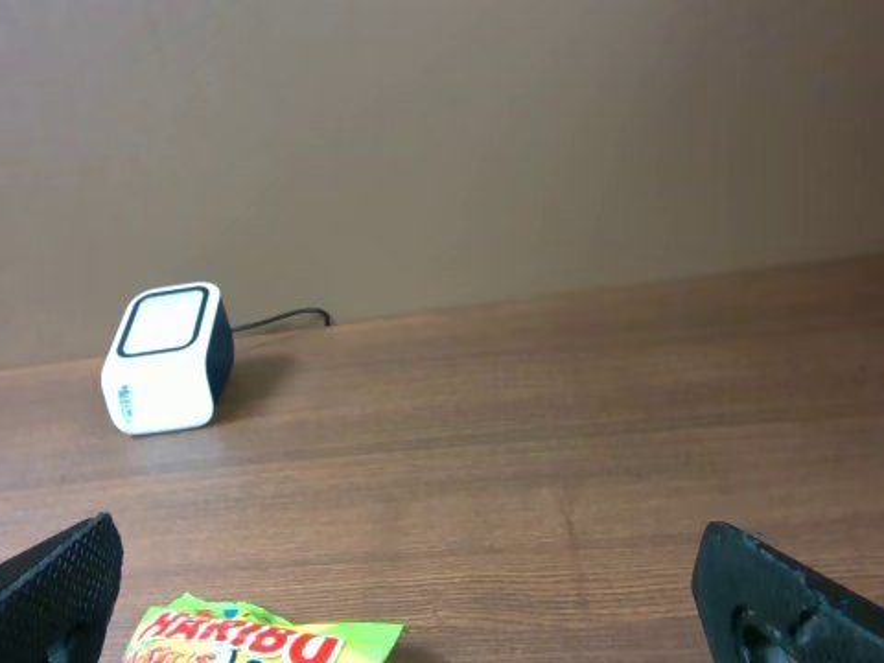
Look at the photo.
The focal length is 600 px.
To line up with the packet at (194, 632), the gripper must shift left.
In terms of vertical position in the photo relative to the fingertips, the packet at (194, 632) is further down.
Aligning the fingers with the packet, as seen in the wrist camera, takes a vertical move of 166 millimeters down.
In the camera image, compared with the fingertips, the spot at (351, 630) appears lower.
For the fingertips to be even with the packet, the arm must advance 116 millimeters.
